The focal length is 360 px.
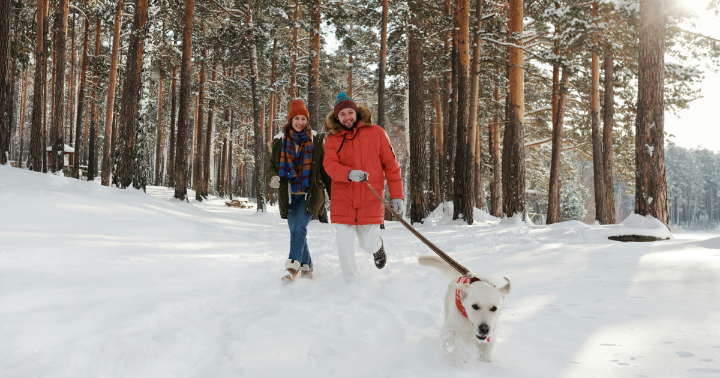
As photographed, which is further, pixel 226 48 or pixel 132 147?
pixel 226 48

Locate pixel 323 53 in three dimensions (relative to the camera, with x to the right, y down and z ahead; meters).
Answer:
(-2.29, -8.53, 22.80)

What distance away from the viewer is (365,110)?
402 cm

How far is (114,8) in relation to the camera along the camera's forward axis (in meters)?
15.8

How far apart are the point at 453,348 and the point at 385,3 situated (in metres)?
13.1

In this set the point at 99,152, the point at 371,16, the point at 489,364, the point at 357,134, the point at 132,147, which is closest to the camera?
the point at 489,364

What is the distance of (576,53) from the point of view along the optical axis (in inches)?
506

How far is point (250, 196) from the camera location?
172 ft

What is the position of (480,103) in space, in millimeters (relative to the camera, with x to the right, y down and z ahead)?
(5966, -4240, 17938)

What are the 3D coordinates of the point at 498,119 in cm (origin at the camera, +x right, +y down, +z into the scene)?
(697, -351, 1816)

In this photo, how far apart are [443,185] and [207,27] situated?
49.3ft

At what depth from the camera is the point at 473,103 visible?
44.3 feet

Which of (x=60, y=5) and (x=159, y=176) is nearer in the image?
(x=60, y=5)

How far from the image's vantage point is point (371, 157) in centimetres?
396

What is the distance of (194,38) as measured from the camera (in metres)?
18.1

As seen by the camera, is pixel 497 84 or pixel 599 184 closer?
pixel 599 184

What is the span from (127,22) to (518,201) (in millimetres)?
19350

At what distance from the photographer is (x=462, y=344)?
2160 millimetres

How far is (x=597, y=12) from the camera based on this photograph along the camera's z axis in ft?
38.9

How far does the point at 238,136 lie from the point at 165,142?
9630 mm

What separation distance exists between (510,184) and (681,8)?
588 centimetres

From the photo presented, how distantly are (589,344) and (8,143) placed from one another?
51.3 feet

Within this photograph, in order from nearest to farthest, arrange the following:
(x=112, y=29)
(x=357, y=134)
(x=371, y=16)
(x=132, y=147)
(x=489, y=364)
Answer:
(x=489, y=364)
(x=357, y=134)
(x=132, y=147)
(x=371, y=16)
(x=112, y=29)
